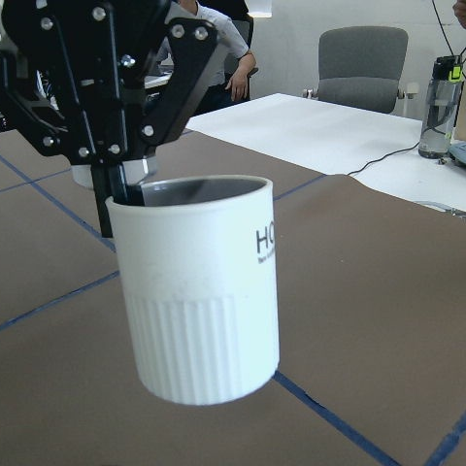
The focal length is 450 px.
(1) Tell me the distance from the camera to the cup at 195,249. A rough figure will do.
Solution: 21 centimetres.
(2) How wide does the cup at 195,249 measure? A rough figure will do.
Solution: 8 centimetres.
(3) Tell me how long the cup at 195,249 is, end to end. A rough figure will do.
Solution: 13 centimetres.
